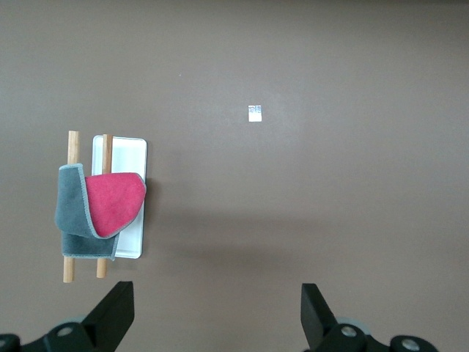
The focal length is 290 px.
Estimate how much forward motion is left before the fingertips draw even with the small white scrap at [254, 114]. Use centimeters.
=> 40.3 cm or so.
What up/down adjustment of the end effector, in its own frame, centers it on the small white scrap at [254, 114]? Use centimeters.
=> It's 15.4 cm up in the gripper's frame.
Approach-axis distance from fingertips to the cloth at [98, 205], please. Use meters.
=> Roughly 0.286 m.
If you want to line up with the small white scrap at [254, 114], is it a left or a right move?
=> It's right for the small white scrap at [254, 114].
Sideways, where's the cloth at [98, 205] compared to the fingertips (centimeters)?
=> Looks like 21.0 cm to the left.
